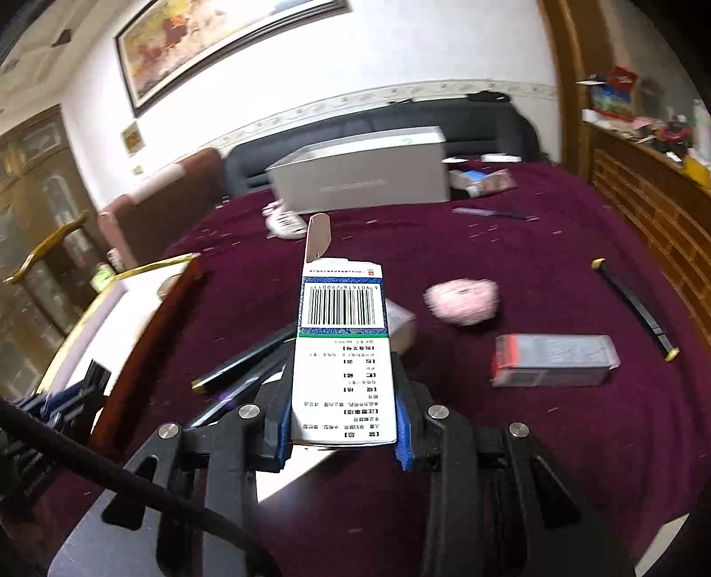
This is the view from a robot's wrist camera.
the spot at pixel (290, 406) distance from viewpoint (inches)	3
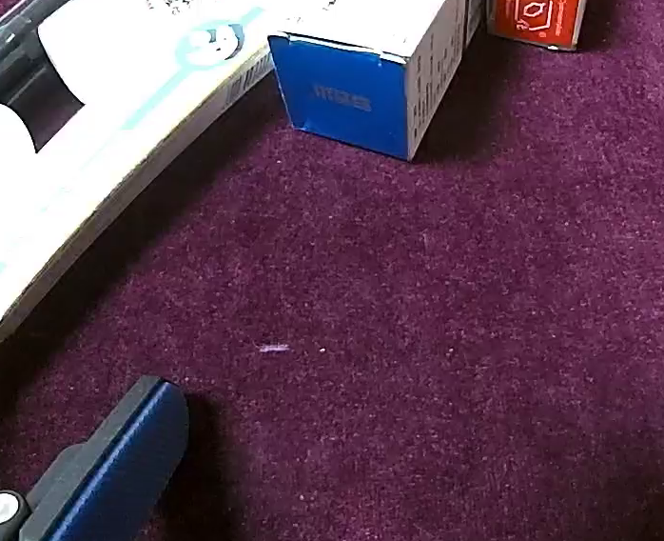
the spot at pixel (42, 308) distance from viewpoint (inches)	5
